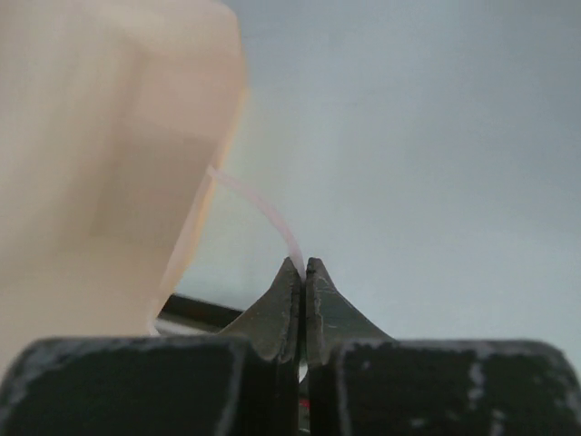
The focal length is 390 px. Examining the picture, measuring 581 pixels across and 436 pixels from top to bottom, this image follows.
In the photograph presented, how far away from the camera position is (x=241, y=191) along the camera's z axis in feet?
1.460

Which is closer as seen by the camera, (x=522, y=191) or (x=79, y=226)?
(x=522, y=191)

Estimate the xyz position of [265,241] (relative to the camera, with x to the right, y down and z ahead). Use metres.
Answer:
(-0.028, 0.026, 0.446)

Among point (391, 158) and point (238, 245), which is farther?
point (238, 245)

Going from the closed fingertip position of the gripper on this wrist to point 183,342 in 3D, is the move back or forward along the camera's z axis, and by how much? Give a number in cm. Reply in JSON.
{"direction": "back", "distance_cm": 11.5}

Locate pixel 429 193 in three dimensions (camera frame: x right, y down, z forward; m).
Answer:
(0.149, -0.026, 0.409)

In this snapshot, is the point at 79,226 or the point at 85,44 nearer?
the point at 85,44

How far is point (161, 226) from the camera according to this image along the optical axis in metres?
0.453

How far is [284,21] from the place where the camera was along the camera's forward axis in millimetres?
421

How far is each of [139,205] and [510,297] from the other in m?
0.422

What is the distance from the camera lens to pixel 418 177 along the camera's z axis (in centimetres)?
41.0

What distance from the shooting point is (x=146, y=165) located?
448 millimetres

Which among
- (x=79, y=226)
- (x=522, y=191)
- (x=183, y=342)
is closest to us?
(x=183, y=342)

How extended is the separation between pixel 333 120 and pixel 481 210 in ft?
0.603

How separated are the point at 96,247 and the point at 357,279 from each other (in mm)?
297

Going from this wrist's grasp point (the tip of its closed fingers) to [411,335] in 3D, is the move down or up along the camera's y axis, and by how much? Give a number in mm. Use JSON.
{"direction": "down", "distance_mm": 112}

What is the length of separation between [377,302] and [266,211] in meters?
0.160

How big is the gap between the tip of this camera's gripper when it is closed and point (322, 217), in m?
0.285

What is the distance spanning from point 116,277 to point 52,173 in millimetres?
127

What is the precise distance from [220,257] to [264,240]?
0.057m

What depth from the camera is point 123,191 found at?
45.3cm

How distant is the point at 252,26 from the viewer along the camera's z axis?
42.7cm

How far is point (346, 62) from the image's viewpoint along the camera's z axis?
0.413 metres

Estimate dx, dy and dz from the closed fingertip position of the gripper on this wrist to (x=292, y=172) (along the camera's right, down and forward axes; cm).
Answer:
(-0.3, -6.9, 28.4)

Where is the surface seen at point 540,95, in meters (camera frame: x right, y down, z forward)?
(0.254, -0.124, 0.382)

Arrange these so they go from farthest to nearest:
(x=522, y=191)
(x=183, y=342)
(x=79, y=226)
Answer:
(x=79, y=226)
(x=522, y=191)
(x=183, y=342)

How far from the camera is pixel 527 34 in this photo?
379 millimetres
